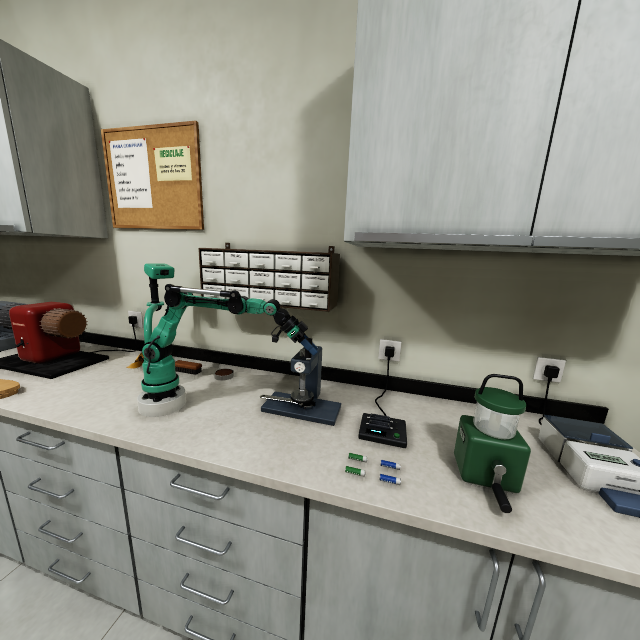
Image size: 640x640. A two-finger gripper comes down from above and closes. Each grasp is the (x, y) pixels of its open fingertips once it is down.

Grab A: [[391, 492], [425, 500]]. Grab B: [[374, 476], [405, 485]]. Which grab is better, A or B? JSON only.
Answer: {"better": "B", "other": "misses"}

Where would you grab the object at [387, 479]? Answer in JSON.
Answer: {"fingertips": [[372, 477], [408, 485]]}

